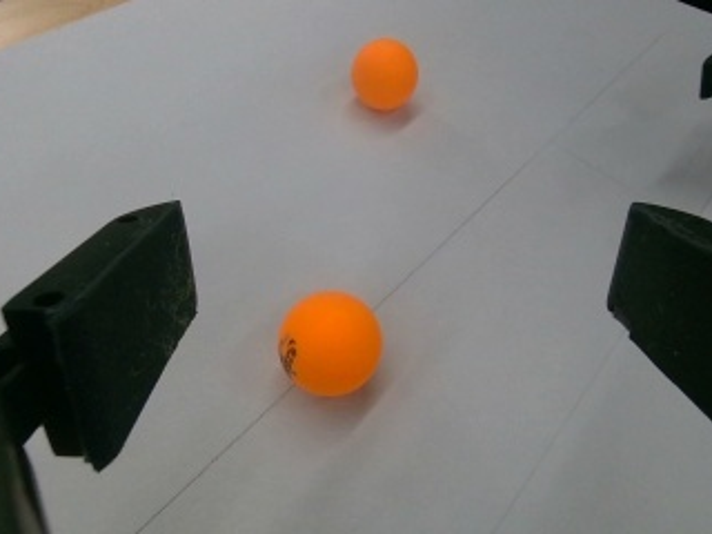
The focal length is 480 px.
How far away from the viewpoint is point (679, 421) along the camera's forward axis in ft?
0.65

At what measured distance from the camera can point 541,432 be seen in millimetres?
192

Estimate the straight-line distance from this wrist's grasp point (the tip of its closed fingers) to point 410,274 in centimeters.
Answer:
12.6

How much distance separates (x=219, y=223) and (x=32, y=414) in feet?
0.60

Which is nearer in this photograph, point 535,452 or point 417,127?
point 535,452

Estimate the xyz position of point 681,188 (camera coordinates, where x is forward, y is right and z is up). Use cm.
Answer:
(27.9, 19.4, 4.7)

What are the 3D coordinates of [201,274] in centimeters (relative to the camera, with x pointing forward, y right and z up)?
(22.6, -7.2, -0.4)

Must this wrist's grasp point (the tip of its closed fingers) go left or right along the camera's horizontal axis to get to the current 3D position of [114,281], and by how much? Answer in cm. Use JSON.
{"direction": "left", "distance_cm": 4.4}

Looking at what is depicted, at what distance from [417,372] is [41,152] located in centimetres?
23.3

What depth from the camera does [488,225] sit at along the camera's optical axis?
0.25 meters

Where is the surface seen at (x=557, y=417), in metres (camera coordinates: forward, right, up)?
(0.196, 0.083, -0.062)

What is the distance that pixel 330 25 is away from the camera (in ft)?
1.16

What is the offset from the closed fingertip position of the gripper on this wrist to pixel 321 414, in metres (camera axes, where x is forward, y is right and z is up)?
(0.084, -0.022, -0.063)

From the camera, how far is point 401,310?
221mm

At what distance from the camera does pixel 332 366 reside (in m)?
0.17

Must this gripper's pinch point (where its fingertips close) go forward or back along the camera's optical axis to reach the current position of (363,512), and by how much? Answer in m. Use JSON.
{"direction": "forward", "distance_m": 0.065}

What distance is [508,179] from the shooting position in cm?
27.4

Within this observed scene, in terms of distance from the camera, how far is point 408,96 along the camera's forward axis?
0.935 feet

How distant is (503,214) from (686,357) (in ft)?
0.62

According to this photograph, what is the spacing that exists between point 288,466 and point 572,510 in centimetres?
10.8

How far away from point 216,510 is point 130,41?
0.30 meters

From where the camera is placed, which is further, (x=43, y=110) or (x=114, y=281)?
(x=43, y=110)

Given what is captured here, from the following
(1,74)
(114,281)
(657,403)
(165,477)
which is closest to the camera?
(114,281)

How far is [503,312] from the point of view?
0.733 ft

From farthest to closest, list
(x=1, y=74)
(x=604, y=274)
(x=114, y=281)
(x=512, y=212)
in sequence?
(x=1, y=74) → (x=512, y=212) → (x=604, y=274) → (x=114, y=281)

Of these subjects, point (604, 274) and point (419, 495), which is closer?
point (419, 495)

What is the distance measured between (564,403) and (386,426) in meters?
0.08
